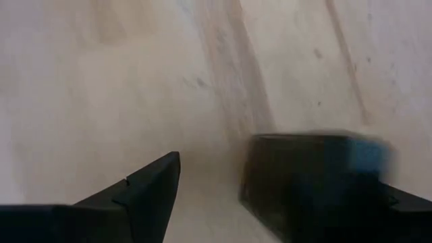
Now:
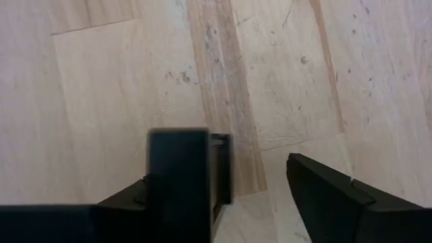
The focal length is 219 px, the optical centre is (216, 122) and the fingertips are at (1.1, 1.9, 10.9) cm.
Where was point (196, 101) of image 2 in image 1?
[212, 105]
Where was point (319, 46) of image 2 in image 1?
[334, 39]
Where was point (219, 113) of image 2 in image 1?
[237, 114]
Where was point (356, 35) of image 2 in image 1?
[373, 21]
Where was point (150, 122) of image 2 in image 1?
[169, 128]
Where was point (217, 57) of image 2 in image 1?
[229, 59]
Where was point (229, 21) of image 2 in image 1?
[239, 23]
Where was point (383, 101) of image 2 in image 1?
[409, 87]
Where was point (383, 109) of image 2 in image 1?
[409, 96]
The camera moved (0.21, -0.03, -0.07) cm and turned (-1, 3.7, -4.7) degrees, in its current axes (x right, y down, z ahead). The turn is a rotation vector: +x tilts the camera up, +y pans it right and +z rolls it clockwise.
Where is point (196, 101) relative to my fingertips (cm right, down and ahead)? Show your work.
Same point in image 1: (212, 105)
Lens distortion: small
Corrected for the turn = (212, 105) rotated by (1, -3.7, 4.7) degrees = (199, 100)
Disparity in x = 199 − 196 = 3 px, too small to triangulate
Estimated depth ≈ 11.6 cm
Right of the camera = (x − centre x) × depth ÷ focal length = (196 − 216) × 11.6 ÷ 219 = -1.1 cm
Down from the camera = (y − centre y) × depth ÷ focal length = (101 − 122) × 11.6 ÷ 219 = -1.1 cm
From the fingertips = (right, down, depth) − fingertips = (-1.1, -1.1, 11.6) − (1.1, 1.9, 10.9) = (-2.2, -3.0, 0.7) cm
Between the fingers? no
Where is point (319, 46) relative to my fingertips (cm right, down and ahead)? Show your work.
Same point in image 1: (334, 39)
Lens distortion: small
Corrected for the turn = (334, 39) rotated by (1, -3.7, 4.7) degrees = (323, 47)
Disparity in x = 323 − 319 = 4 px, too small to triangulate
Estimated depth ≈ 11.9 cm
Right of the camera = (x − centre x) × depth ÷ focal length = (319 − 216) × 11.9 ÷ 219 = 5.6 cm
Down from the camera = (y − centre y) × depth ÷ focal length = (46 − 122) × 11.9 ÷ 219 = -4.1 cm
From the fingertips = (right, down, depth) − fingertips = (5.6, -4.1, 11.9) − (1.1, 1.9, 10.9) = (4.5, -6.0, 1.0) cm
Between the fingers? no
